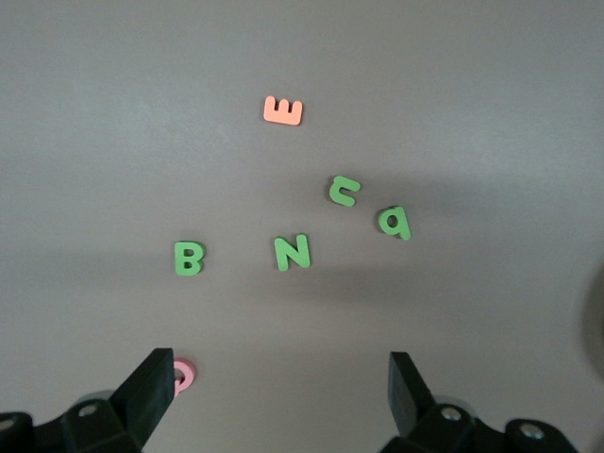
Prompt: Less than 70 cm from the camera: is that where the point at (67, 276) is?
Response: Yes

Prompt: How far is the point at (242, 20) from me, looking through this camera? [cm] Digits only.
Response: 30.4

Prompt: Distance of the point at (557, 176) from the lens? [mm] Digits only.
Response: 343

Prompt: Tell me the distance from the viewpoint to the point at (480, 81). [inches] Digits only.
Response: 12.7

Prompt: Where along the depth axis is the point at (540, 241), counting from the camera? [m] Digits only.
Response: 0.355

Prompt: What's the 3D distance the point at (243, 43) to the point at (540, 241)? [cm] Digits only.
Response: 33.2

